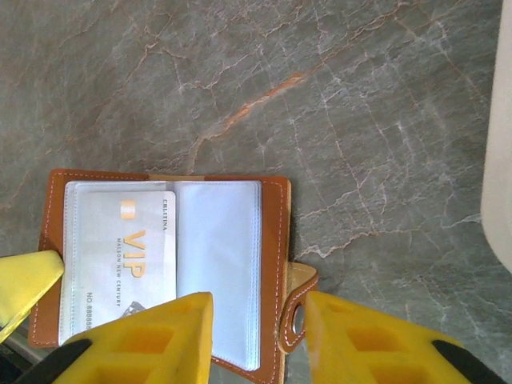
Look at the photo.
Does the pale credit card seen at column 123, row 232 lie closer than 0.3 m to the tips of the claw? yep
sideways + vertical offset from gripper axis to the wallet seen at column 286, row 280 right: 1.3 cm, then down: 3.0 cm
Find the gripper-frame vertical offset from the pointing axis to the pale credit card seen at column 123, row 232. down: 2.9 cm
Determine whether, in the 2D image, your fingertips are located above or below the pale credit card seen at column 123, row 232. below
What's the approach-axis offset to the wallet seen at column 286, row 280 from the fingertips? 4.5 cm
